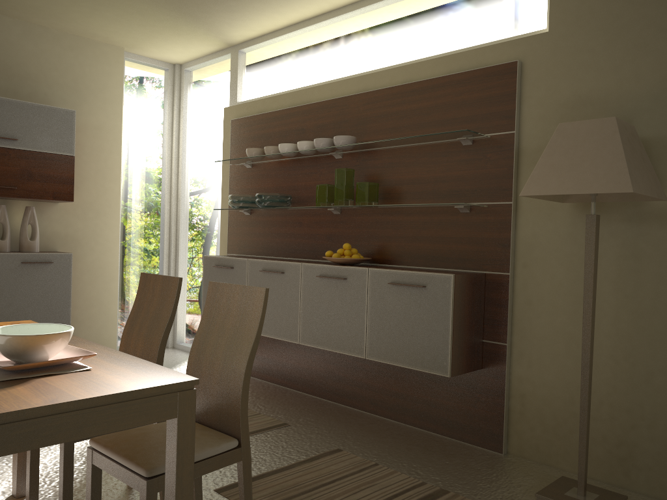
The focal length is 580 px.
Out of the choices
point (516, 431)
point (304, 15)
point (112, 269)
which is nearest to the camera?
point (516, 431)

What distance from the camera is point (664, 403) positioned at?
9.10 ft

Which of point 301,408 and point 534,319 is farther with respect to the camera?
point 301,408

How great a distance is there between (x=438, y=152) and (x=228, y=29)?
2.45 meters

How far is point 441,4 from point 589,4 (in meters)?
1.06

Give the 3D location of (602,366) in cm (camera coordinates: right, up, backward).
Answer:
(139, -60, -298)

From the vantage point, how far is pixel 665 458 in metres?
2.77

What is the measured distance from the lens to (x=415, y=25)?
3.98m

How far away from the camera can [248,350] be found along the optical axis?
2123mm

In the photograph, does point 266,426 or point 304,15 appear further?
point 304,15

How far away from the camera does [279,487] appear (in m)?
2.77

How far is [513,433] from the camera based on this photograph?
3.31 meters

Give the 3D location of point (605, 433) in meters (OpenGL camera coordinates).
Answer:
(1.39, -0.94, -2.96)

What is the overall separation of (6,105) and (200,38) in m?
1.73

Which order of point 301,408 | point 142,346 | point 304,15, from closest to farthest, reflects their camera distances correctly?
point 142,346, point 301,408, point 304,15

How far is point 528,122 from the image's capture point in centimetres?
327

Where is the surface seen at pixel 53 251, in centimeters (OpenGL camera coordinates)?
(-249, -1, -514)

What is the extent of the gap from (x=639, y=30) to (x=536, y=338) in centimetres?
167

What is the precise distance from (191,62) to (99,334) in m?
2.88

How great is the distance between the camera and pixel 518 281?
330 centimetres

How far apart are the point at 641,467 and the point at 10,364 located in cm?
281

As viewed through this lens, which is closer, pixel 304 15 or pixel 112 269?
pixel 304 15

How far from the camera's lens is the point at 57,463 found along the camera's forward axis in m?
2.99
